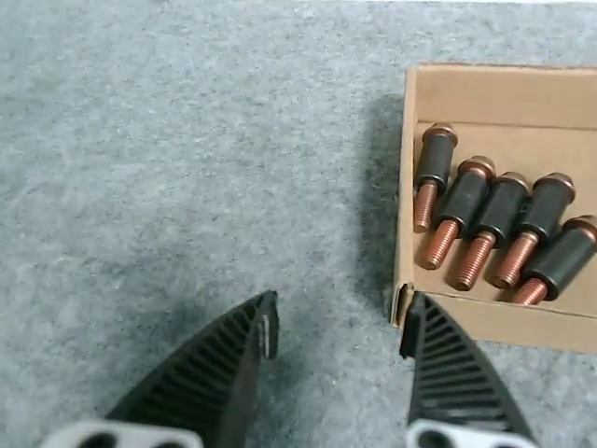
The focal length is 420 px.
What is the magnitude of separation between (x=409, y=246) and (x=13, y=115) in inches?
12.59

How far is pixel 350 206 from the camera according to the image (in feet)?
0.803

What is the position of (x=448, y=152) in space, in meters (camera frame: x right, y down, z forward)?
(0.080, -0.041, 0.244)

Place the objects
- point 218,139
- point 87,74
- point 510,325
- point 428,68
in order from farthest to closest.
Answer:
point 87,74
point 218,139
point 428,68
point 510,325

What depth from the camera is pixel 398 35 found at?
1.176 ft

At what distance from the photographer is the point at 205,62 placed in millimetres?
351

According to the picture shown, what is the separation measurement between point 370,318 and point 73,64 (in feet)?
1.102

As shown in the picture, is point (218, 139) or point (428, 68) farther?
point (218, 139)

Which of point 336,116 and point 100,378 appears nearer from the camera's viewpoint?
point 100,378

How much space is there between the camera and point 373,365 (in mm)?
187

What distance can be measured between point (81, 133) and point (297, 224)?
0.181 metres

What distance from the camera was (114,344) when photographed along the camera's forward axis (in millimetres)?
201

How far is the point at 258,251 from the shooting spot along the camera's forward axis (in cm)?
22.9

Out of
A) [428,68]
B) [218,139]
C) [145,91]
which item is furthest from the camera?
[145,91]

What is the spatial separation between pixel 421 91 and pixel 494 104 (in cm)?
4.7

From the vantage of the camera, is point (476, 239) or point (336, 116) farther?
point (336, 116)

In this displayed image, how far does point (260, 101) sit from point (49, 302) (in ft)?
0.623

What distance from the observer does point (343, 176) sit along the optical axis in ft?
0.853

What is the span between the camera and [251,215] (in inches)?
9.64

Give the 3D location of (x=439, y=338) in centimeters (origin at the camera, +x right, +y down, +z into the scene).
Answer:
(3.1, 2.7, 9.9)

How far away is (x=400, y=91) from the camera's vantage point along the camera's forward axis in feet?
1.019

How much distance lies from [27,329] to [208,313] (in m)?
0.090

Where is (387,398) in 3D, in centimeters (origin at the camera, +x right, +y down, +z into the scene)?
(3.3, 7.3, 17.8)
